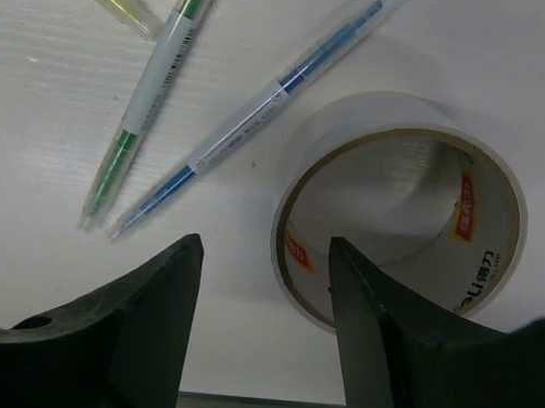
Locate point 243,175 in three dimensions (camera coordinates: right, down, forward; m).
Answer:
(-0.012, -0.012, 0.180)

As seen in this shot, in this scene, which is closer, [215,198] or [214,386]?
[215,198]

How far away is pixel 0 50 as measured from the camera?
6.31 inches

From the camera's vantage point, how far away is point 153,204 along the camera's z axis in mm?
185

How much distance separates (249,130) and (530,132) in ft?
0.37

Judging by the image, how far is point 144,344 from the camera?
91 millimetres

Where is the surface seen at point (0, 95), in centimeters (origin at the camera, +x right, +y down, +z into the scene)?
(-10.6, -4.3, 16.8)

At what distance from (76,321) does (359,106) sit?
121 mm

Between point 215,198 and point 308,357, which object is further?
point 308,357

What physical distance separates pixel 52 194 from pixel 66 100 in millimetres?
43

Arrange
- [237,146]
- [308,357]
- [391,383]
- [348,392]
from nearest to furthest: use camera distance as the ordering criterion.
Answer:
1. [391,383]
2. [348,392]
3. [237,146]
4. [308,357]

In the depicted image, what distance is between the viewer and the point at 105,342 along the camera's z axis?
0.233 feet

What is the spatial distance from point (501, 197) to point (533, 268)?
8.2 centimetres

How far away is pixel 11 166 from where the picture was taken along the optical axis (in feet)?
0.59

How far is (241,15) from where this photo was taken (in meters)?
0.15

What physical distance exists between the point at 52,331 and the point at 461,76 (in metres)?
0.16

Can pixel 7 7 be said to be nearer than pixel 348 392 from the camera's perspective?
No

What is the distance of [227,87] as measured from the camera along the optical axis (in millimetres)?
164

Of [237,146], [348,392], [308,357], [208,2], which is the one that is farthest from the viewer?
[308,357]

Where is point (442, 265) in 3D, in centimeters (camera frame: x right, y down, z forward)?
(6.8, 2.5, 17.2)

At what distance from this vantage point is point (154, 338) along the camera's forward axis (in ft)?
0.32

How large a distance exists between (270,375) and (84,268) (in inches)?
4.31

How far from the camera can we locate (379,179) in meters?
0.18
